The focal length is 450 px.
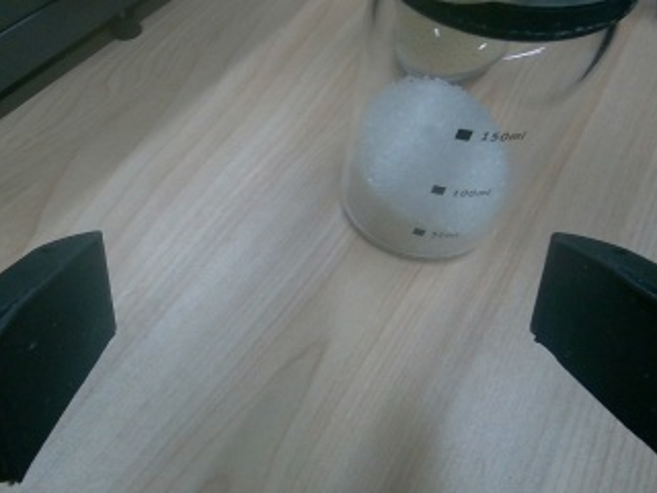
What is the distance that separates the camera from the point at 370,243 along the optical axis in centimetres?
17.8

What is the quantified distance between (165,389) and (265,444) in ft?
0.125

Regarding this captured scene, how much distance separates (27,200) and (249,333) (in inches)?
4.42

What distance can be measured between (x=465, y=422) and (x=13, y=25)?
25.7 centimetres

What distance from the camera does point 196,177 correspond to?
187mm

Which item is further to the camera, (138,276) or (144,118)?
(144,118)

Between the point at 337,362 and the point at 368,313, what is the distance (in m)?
0.022

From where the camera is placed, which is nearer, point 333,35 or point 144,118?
point 144,118

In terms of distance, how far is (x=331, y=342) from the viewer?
15.7 centimetres

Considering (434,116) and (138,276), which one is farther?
(138,276)

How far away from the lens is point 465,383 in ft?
0.508

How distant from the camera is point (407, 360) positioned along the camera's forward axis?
15.7 centimetres

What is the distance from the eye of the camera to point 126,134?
0.652 feet

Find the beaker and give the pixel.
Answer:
(426, 173)

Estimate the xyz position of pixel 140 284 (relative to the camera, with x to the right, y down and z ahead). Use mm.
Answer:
(-70, 14, 161)

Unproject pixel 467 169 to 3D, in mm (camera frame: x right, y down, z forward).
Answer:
(41, -23, 138)

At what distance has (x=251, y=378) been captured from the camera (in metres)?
0.149

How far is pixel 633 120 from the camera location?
0.749 ft
